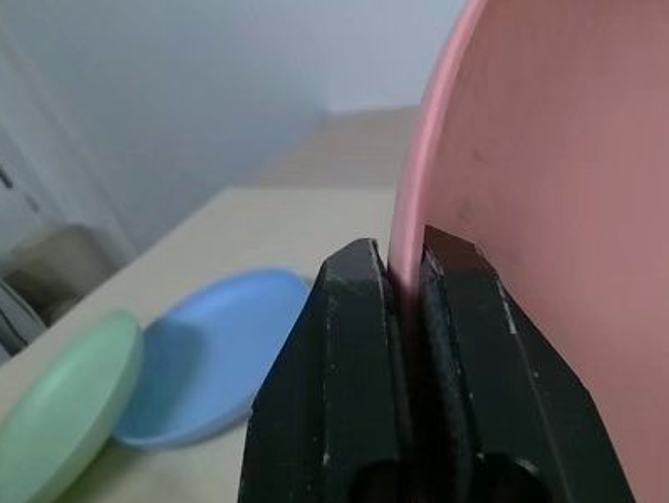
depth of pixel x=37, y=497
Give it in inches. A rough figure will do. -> 17
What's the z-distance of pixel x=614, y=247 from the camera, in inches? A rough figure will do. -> 5
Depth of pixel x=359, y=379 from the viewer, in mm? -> 65
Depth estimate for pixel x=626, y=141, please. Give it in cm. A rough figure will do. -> 14
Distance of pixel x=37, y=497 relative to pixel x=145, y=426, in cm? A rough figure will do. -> 8
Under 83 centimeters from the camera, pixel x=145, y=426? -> Yep
